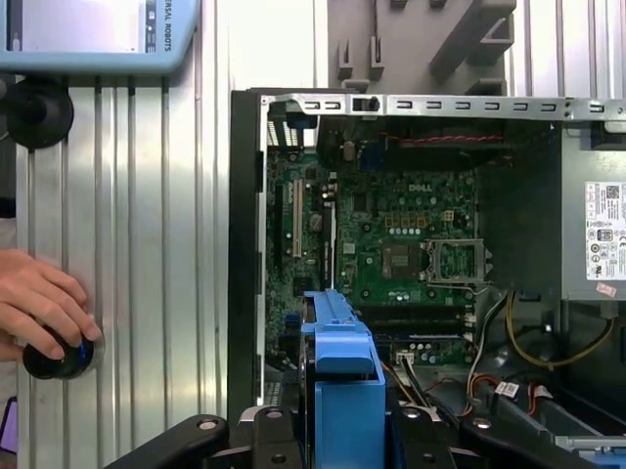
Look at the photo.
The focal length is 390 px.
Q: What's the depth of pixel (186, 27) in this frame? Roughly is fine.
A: 43 centimeters
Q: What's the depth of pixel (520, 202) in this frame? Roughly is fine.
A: 36 centimeters
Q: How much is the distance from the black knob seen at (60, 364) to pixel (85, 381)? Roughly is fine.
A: 6 centimeters
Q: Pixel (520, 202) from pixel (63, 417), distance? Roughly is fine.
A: 55 centimeters
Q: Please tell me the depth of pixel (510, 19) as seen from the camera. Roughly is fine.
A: 43 centimeters
